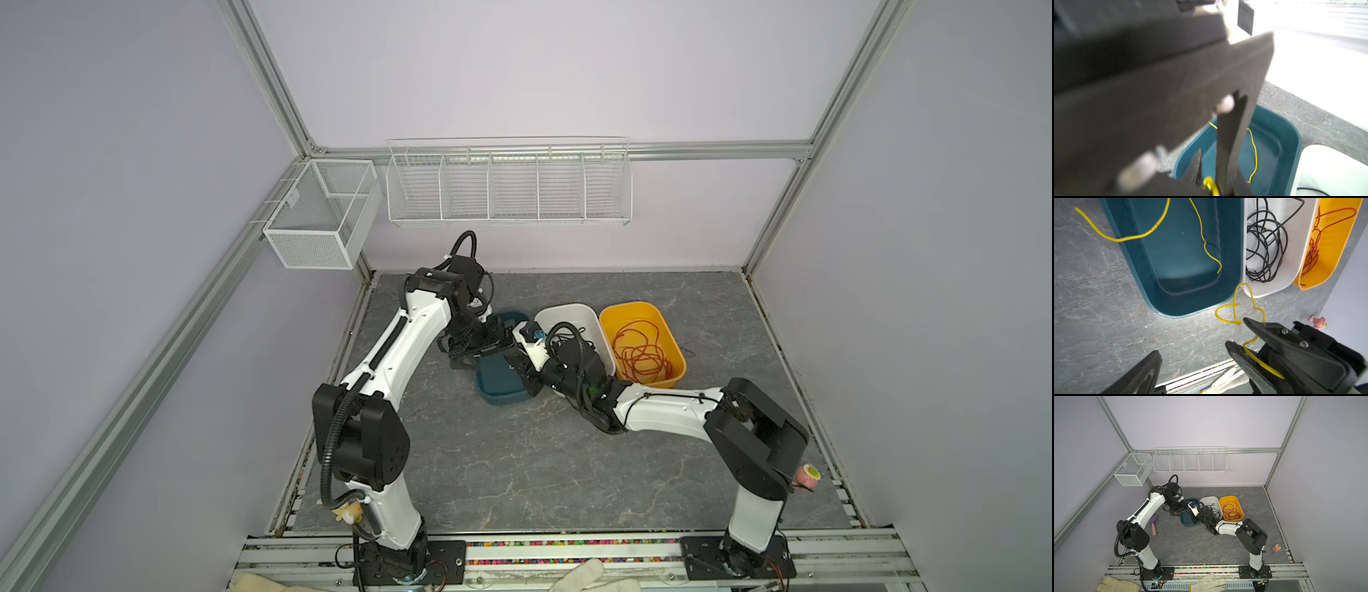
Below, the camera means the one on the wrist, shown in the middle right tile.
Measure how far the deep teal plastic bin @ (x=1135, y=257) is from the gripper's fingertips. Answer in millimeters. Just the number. 151
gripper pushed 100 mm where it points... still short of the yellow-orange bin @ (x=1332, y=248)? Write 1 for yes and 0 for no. 1
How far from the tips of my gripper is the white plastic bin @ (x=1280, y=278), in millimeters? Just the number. 258
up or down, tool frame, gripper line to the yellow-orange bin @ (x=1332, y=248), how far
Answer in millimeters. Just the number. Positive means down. -56
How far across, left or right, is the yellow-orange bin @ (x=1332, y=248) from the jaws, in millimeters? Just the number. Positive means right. +343
